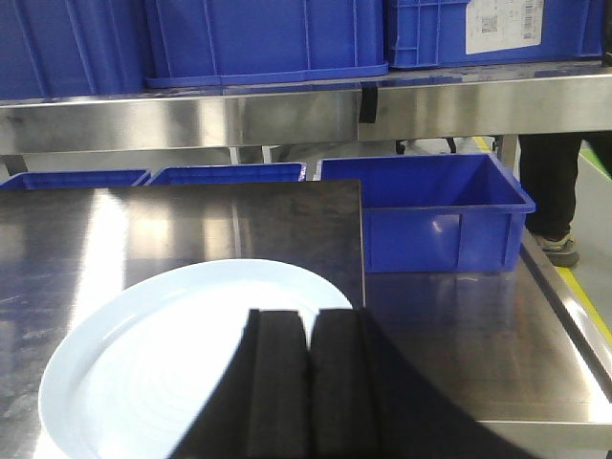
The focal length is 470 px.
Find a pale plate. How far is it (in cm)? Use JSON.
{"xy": [130, 377], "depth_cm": 29.5}
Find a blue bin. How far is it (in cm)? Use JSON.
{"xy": [427, 32], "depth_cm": 66.7}
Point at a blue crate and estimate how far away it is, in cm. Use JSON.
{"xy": [443, 212], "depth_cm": 101.3}
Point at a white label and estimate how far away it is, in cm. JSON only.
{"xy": [498, 24], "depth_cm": 65.8}
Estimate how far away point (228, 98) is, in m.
0.53
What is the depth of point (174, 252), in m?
0.43
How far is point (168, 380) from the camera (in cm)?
29.0
